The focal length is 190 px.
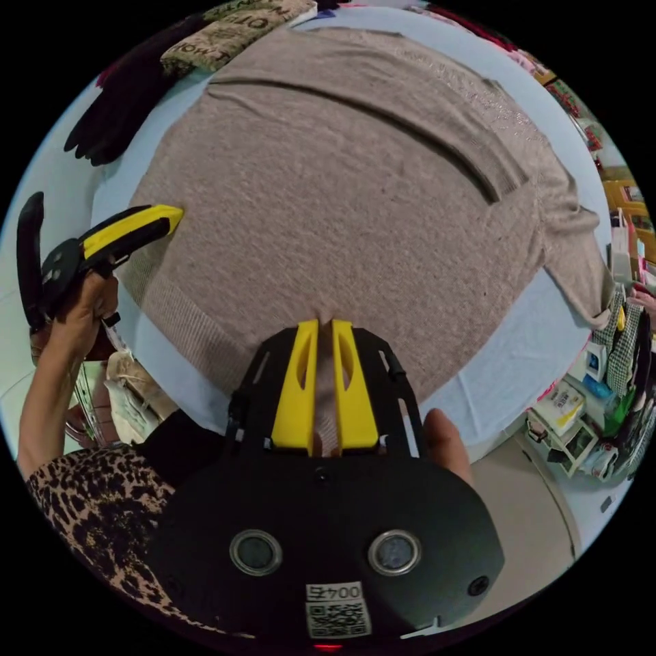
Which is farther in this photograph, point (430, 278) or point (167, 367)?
point (167, 367)

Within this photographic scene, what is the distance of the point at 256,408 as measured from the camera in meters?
0.07

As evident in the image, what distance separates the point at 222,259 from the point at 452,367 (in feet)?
0.80

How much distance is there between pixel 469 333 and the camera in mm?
149

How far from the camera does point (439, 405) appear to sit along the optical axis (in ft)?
0.57

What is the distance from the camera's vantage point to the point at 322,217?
13.8 centimetres

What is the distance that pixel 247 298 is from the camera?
0.17 metres

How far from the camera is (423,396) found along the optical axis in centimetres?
17.3

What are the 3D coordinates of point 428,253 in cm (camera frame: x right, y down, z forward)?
(8.2, -6.4, 13.6)

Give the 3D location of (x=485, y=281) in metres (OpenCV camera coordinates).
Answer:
(0.142, -0.046, 0.134)

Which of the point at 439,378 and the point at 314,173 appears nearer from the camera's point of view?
the point at 314,173

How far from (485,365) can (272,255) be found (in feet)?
0.77

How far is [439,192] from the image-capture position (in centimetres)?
11.9

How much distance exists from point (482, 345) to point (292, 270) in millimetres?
191

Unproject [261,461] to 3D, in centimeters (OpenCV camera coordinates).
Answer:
(-2.1, 4.0, 4.8)

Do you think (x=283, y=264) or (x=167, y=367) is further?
(x=167, y=367)

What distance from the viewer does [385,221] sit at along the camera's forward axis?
133 millimetres

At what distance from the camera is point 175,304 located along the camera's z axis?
0.18m

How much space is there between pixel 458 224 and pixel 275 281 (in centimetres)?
16.7

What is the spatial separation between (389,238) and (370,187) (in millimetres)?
46

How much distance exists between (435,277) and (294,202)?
133 mm
